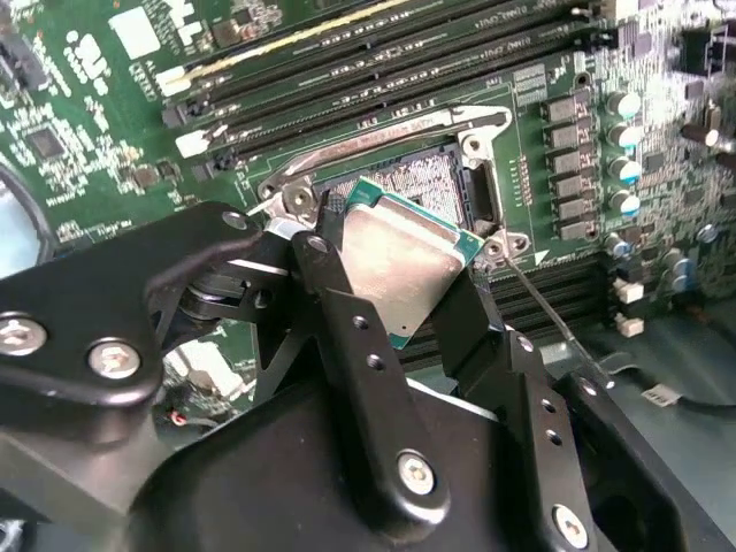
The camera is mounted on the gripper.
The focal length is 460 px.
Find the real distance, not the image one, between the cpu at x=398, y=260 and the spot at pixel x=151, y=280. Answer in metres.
0.082
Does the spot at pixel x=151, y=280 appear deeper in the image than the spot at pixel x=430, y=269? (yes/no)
No.
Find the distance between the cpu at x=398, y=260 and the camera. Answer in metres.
0.145
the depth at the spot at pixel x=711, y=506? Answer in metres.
0.155
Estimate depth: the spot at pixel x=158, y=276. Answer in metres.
0.080
